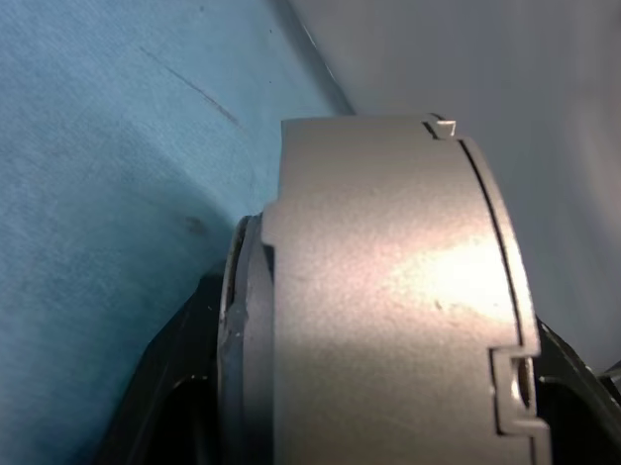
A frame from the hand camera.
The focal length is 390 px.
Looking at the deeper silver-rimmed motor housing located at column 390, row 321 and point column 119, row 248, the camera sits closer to the deeper silver-rimmed motor housing located at column 390, row 321.
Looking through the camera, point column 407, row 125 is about 77 millimeters away.
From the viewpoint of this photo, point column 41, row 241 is 75 millimeters away.
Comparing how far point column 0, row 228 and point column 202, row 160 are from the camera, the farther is point column 202, row 160.
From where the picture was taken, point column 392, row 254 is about 61 millimeters away.
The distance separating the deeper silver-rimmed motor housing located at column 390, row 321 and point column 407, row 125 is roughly 40 millimeters.
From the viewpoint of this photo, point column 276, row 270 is 59 millimeters away.
